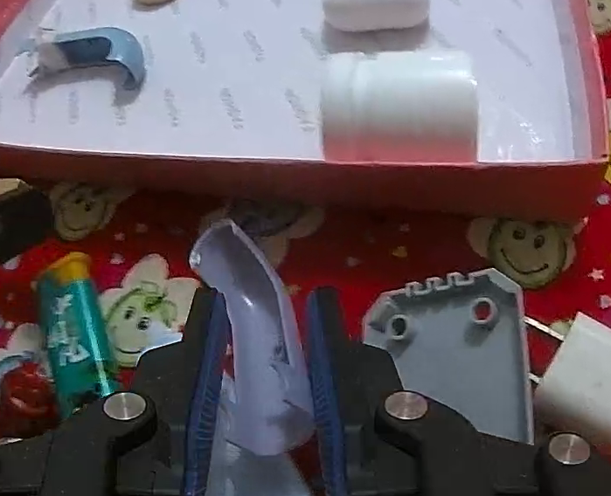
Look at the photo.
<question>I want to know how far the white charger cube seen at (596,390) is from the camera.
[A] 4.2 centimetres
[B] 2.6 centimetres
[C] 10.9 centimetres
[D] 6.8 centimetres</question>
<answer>[C] 10.9 centimetres</answer>
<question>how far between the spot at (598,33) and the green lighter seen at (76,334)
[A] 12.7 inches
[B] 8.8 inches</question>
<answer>[B] 8.8 inches</answer>
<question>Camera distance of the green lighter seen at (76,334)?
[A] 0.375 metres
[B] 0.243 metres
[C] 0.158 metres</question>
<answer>[C] 0.158 metres</answer>
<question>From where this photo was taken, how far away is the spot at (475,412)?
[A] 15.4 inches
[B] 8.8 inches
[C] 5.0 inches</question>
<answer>[C] 5.0 inches</answer>
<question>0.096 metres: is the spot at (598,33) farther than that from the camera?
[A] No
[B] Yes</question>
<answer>[B] Yes</answer>
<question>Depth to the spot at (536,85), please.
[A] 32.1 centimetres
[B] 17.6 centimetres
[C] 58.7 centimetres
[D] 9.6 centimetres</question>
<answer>[B] 17.6 centimetres</answer>
